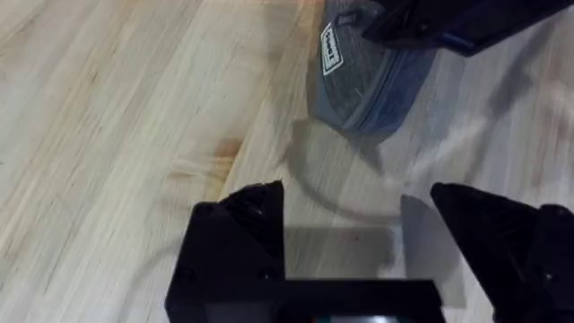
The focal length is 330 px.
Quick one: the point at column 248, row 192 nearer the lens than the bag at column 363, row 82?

Yes

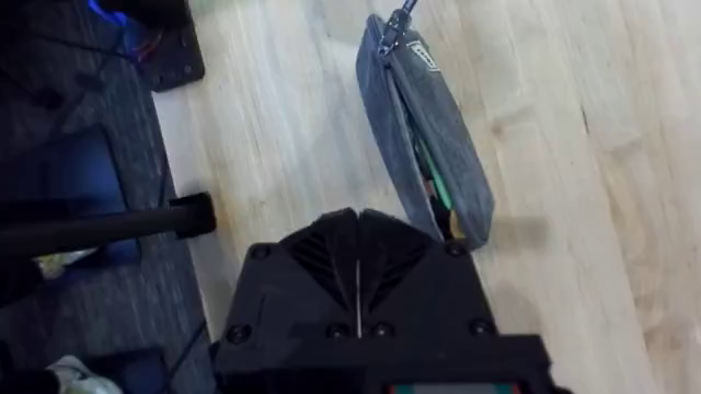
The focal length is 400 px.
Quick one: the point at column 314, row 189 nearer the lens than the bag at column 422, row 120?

No

